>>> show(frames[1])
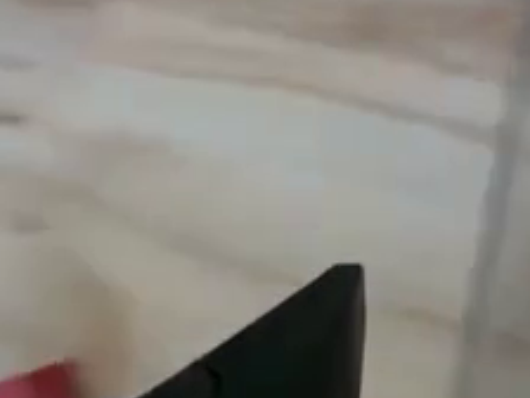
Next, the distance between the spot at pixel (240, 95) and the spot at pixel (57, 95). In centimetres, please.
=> 6.9
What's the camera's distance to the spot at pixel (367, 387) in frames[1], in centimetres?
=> 25.0
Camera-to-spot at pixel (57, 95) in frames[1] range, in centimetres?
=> 29.3
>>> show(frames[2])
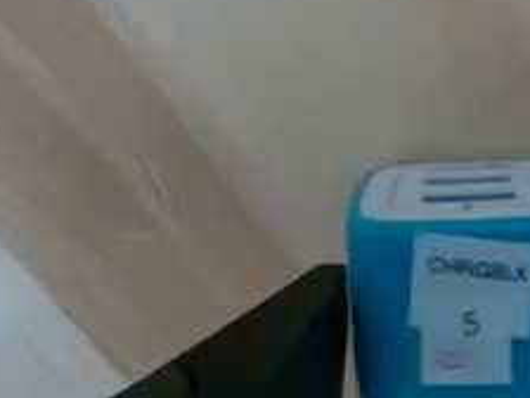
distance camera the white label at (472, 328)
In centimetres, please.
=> 8.4
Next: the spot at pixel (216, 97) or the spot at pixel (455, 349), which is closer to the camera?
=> spot at pixel (455, 349)
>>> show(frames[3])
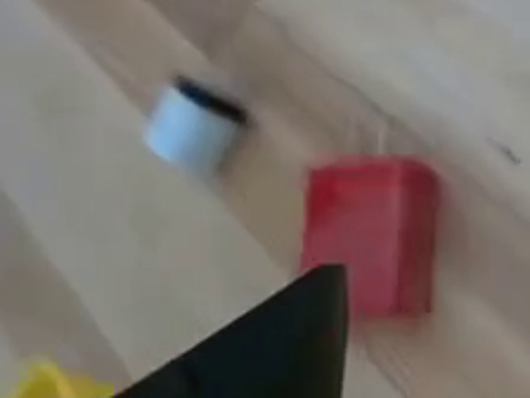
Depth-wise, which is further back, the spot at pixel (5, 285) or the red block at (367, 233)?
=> spot at pixel (5, 285)
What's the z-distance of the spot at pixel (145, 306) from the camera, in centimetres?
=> 37.0
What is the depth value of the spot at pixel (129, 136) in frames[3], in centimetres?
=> 40.4
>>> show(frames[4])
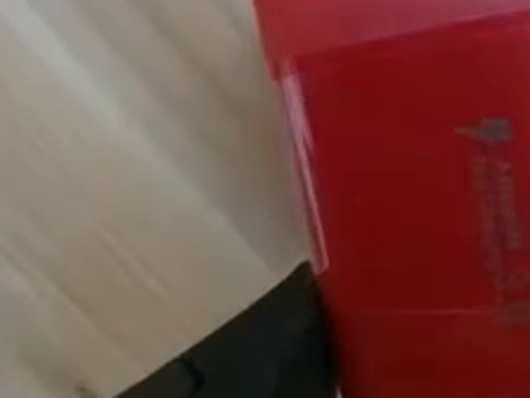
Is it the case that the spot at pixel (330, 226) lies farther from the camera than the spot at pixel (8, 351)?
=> no
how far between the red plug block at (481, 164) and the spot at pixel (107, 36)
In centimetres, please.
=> 5.8
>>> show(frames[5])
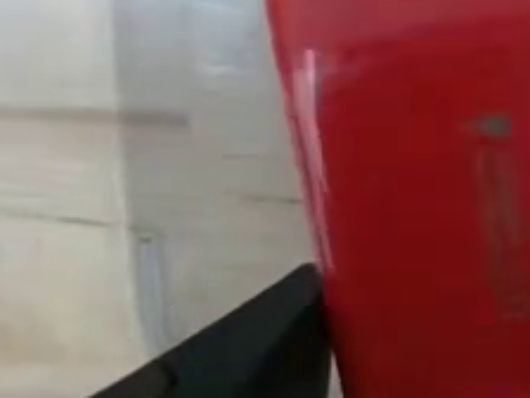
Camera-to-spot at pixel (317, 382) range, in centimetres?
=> 9.6
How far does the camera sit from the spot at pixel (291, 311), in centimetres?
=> 9.0
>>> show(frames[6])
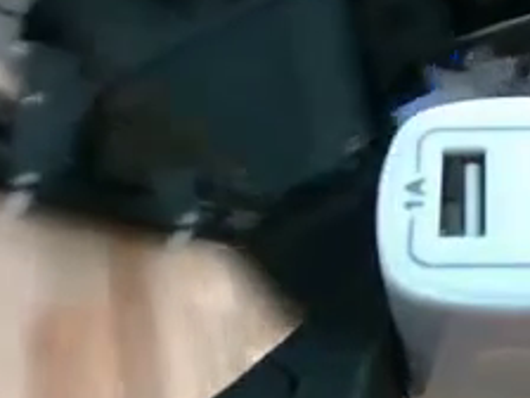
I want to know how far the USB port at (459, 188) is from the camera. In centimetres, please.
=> 8.3
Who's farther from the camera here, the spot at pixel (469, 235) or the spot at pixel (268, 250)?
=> spot at pixel (268, 250)
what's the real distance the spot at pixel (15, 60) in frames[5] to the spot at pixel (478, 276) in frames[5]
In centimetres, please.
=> 10.6
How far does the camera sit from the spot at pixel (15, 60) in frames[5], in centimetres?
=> 15.5
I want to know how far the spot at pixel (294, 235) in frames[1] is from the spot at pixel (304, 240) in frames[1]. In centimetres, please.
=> 0.4
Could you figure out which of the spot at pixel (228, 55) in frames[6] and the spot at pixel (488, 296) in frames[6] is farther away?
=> spot at pixel (228, 55) in frames[6]
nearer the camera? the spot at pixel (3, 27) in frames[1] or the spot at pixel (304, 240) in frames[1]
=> spot at pixel (304, 240) in frames[1]
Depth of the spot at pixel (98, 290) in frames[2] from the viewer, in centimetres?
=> 13.4
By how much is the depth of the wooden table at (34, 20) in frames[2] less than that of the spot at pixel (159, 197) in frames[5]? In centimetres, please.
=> 3.4
